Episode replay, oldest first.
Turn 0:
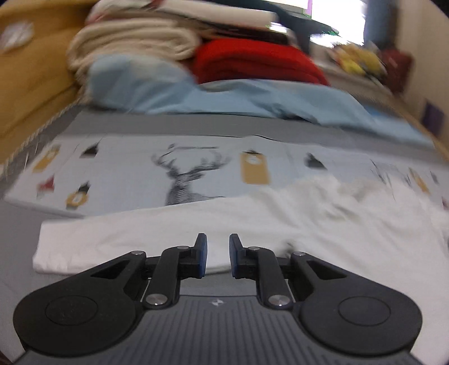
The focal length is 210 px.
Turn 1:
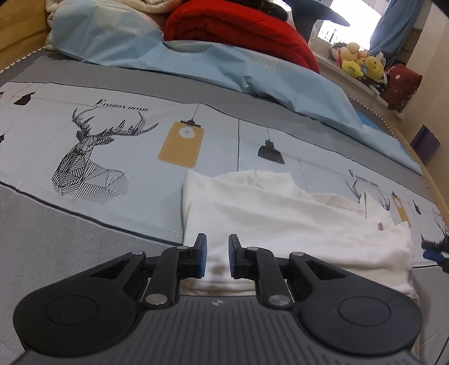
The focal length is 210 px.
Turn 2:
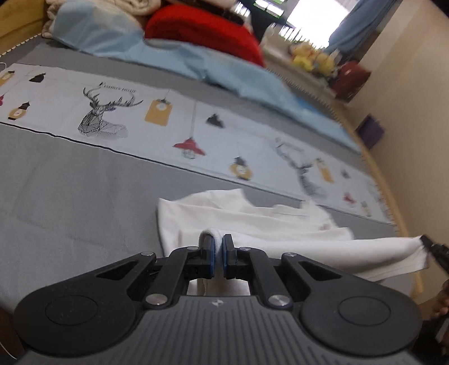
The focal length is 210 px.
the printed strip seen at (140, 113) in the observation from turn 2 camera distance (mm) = 495
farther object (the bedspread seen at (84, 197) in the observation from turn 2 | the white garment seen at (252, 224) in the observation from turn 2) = white garment
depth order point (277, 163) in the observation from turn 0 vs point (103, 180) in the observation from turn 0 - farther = point (277, 163) in the observation from turn 0
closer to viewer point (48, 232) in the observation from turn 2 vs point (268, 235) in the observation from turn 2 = point (48, 232) in the observation from turn 2
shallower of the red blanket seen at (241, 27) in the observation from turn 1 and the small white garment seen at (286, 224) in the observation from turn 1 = small white garment
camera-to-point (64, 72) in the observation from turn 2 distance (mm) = 460
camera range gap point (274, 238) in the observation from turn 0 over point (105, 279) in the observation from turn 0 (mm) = 266
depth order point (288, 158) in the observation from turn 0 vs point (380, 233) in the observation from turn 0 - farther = point (288, 158) in the observation from turn 0
